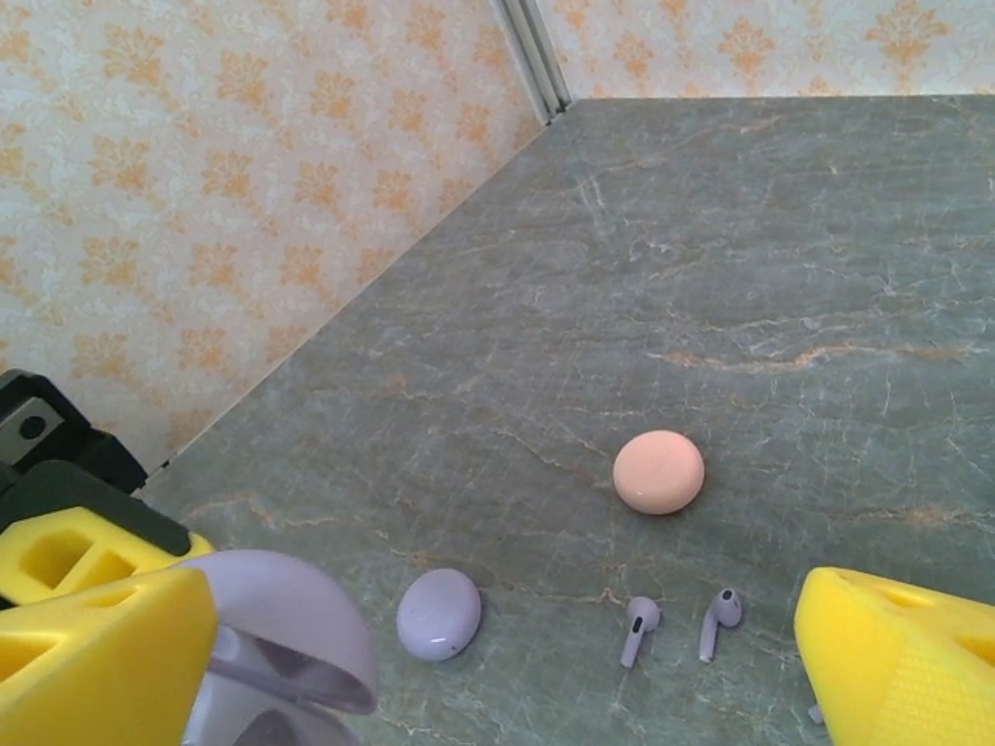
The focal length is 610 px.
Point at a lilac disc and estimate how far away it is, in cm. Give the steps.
Position in the image: (440, 613)
Endpoints: (439, 569), (439, 661)
Apparent size = 661 − 569 = 92 px
Actual size ≈ 4.8 cm
Depth = focal length × actual size ÷ apparent size = 610 × 4.8 ÷ 92 = 31.8 cm
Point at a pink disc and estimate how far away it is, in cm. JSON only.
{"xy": [658, 470], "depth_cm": 32.6}
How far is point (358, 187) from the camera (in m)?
0.712
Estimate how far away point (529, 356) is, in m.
0.467
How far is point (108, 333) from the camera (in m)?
0.600
